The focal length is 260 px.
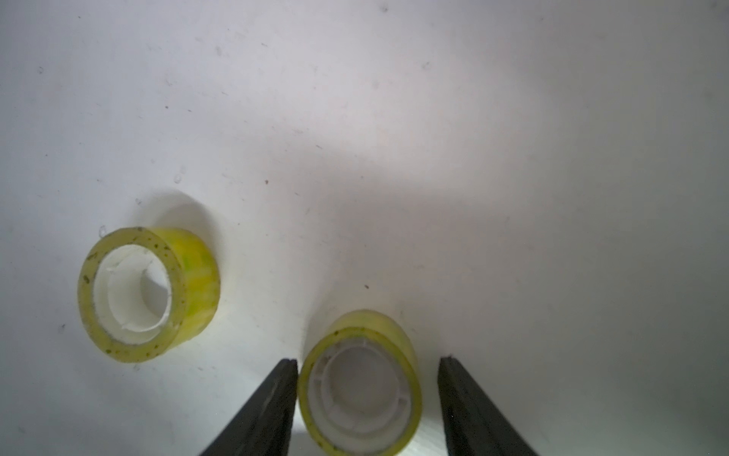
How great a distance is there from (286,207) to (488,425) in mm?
89

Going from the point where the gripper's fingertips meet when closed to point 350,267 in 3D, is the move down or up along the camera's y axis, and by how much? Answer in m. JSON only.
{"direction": "up", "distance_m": 0.036}

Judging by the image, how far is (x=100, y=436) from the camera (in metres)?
0.11

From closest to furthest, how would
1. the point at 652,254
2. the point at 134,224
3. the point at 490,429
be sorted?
1. the point at 490,429
2. the point at 652,254
3. the point at 134,224

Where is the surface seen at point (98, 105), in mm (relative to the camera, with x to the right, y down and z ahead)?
(-114, -48, 109)

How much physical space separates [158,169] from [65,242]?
5.4 centimetres

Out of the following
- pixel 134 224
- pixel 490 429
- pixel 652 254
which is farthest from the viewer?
pixel 134 224

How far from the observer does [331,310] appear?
100 millimetres

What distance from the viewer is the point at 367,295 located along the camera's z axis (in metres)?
0.10

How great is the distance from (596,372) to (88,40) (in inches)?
9.28

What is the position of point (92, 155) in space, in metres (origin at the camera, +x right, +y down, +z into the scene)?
(-0.116, -0.028, 0.109)

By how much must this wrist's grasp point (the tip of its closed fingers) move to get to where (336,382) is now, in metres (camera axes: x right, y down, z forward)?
(-0.011, 0.006, 0.005)

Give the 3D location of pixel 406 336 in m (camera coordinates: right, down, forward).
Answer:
(0.016, 0.038, 0.096)

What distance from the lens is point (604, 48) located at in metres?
0.09

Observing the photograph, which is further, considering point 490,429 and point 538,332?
point 538,332

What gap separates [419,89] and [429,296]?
0.07m

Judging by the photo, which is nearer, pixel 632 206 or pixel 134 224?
pixel 632 206

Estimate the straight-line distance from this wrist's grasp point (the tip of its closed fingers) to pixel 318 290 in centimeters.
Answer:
3.3

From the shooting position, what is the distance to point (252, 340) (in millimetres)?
104

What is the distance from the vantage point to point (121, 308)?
3.99 inches

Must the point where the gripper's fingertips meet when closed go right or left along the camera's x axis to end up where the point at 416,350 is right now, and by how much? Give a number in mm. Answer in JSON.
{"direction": "right", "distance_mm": 19}

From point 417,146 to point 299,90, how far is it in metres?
0.05

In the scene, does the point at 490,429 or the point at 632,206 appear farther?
the point at 632,206

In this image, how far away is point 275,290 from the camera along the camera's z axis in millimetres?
102

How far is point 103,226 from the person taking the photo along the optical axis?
4.30 inches

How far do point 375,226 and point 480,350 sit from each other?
0.187ft

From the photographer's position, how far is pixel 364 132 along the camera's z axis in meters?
0.10
